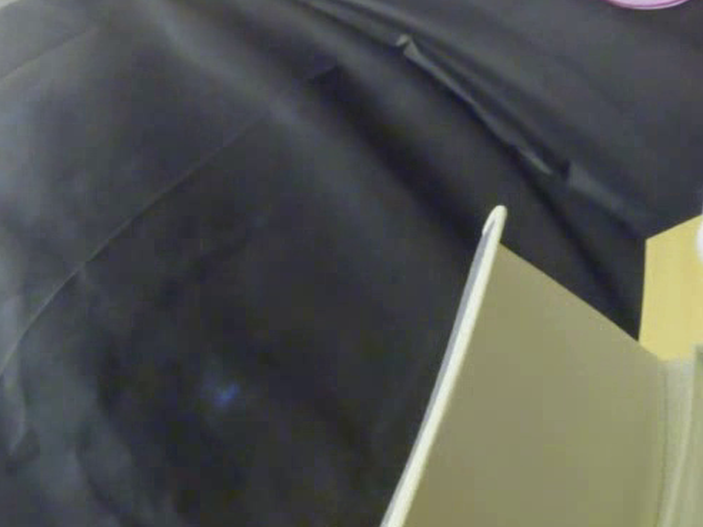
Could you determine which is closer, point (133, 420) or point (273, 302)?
point (133, 420)

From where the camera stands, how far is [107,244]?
472 millimetres

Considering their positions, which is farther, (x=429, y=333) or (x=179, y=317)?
(x=429, y=333)

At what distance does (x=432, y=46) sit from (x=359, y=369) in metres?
0.684

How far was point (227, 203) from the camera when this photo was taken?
21.09 inches

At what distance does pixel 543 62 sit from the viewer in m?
0.709

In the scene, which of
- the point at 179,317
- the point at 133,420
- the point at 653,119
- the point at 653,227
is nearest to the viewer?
the point at 133,420

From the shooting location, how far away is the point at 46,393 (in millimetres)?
386

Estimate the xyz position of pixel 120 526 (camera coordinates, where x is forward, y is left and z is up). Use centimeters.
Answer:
(33.7, 22.7, -26.9)

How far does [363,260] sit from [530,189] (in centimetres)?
38.6

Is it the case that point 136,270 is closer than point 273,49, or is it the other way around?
point 136,270

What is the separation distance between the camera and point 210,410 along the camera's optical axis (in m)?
0.421

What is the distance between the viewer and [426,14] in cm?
74.4

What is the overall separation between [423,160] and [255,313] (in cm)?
38.2

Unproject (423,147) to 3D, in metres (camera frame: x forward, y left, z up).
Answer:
(0.708, -0.108, 0.211)

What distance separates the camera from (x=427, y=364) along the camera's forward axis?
1.695 feet

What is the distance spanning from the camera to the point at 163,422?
402 millimetres

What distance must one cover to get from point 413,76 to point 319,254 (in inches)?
17.95

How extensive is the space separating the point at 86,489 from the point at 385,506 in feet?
1.007

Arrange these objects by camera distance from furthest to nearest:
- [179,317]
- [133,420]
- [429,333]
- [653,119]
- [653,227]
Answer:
[653,227] > [653,119] > [429,333] > [179,317] > [133,420]

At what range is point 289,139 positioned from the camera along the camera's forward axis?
602 millimetres

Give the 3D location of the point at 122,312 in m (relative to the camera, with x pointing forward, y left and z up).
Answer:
(0.444, 0.238, -0.047)

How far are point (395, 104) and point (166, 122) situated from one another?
35.5cm
